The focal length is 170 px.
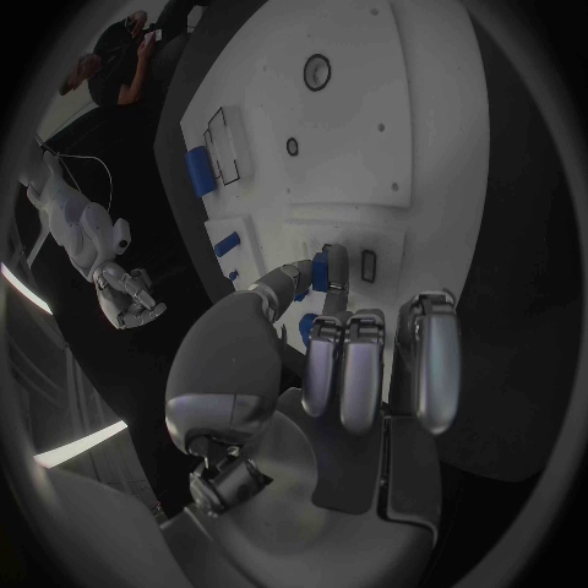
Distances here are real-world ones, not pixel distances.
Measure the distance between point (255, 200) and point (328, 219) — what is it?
10.1cm

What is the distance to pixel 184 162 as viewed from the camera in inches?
11.12

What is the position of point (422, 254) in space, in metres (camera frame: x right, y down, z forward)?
(0.094, -0.025, 0.101)

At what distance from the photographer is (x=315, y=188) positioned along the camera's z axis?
125 millimetres

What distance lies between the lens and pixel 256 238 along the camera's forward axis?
22.5 cm

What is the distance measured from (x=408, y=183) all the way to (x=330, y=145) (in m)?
0.058

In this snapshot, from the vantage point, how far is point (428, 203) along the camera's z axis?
83 millimetres

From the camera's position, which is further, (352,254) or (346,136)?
(352,254)

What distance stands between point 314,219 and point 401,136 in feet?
0.313

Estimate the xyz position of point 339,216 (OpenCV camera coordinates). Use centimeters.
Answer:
(3.7, -5.4, 13.3)

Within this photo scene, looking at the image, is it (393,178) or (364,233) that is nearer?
(393,178)

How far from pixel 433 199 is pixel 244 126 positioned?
0.608 ft

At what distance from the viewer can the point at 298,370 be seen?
0.385m

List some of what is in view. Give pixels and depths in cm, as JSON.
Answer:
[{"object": "board", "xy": [368, 136], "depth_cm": 8.1}]

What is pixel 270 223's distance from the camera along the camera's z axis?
7.64 inches

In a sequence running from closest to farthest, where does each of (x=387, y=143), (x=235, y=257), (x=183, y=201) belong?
(x=387, y=143), (x=235, y=257), (x=183, y=201)

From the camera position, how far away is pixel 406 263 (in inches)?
4.48

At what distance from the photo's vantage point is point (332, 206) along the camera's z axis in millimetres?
132
